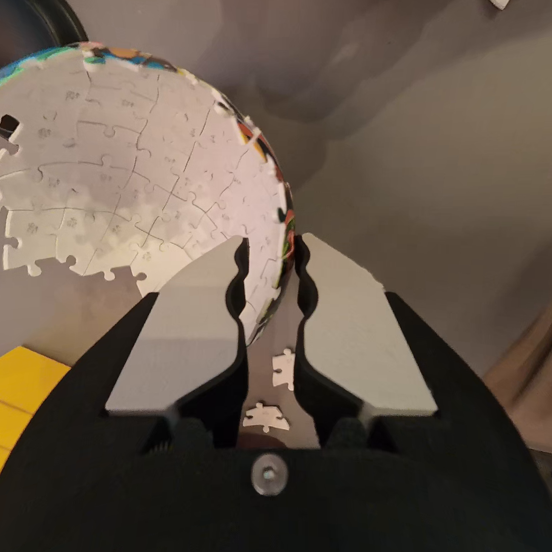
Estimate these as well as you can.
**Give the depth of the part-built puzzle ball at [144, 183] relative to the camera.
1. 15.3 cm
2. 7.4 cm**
1

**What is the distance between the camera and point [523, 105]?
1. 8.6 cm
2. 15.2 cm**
2

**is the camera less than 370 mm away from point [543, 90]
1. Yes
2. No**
1

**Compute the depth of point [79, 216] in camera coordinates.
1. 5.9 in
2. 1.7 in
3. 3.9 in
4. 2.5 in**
1

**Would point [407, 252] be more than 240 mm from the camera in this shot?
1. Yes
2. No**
2

